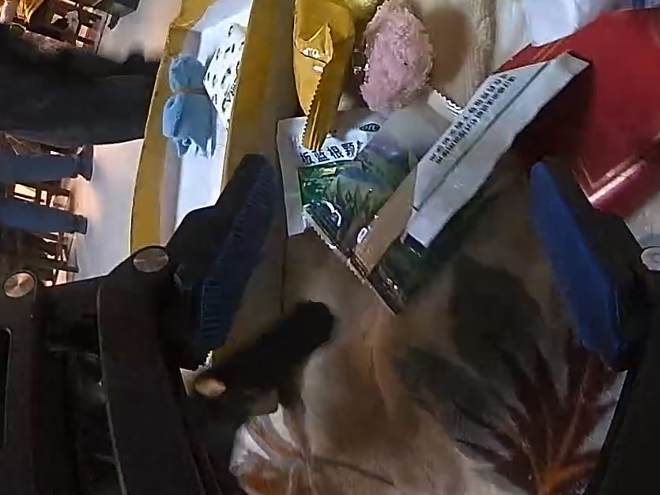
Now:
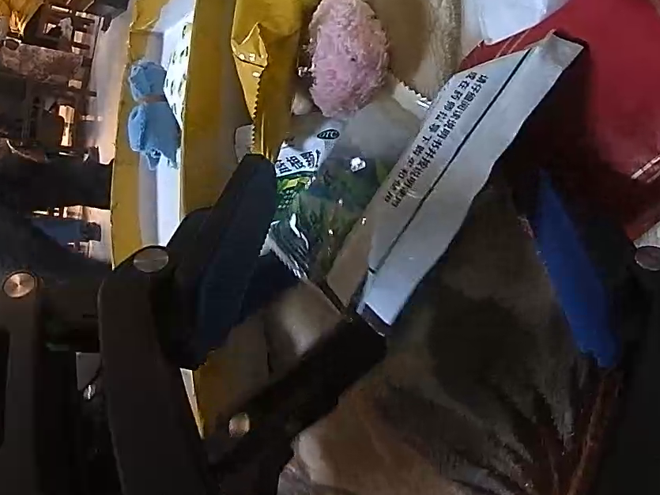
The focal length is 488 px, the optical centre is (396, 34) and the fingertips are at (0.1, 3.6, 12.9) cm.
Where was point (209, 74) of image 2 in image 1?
[258, 69]
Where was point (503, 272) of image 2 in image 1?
[515, 245]
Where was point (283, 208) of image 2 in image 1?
[319, 192]
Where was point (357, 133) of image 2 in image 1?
[396, 127]
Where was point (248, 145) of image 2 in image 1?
[297, 134]
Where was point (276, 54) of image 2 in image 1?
[337, 53]
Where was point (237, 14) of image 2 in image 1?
[299, 17]
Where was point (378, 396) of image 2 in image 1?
[396, 356]
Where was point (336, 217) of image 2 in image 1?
[368, 196]
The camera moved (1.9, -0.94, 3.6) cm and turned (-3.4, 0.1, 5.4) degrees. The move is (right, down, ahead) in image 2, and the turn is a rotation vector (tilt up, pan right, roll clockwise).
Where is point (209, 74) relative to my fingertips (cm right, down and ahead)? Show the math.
In image 1: (258, 69)
Lens distortion: too large to triangulate
Depth by eye ≈ 23.5 cm
Right of the camera ≈ -9.5 cm
Down from the camera ≈ 2.0 cm
From the fingertips = (right, down, depth) − fingertips = (-9.5, 2.0, 23.5) − (0.1, 3.6, 12.9) = (-9.6, -1.6, 10.6) cm
Would the fingertips close on that exact spot? no
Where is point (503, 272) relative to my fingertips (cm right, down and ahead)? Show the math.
In image 1: (515, 245)
Lens distortion: noticeable, but triangulation still works here
Without the rotation = (515, 245) rotated by (3.4, -0.1, -5.4) degrees = (529, 200)
Shift in y = 200 − 272 = -72 px
Pixels from centre = 200 − 34 = 166 px
Depth = (focal length × move down − pixels from centre × move ahead) / shift = (488 × (-0.94) − 166 × 3.6) / (-72) = (-458.72 − 597.6) / (-72) = -1056.32 / (-72) = 14.7 cm
Right of the camera ≈ 3.6 cm
Down from the camera ≈ 8.0 cm
From the fingertips = (right, down, depth) − fingertips = (3.6, 8.0, 14.7) − (0.1, 3.6, 12.9) = (3.5, 4.4, 1.8) cm
Would the fingertips close on that exact spot? no
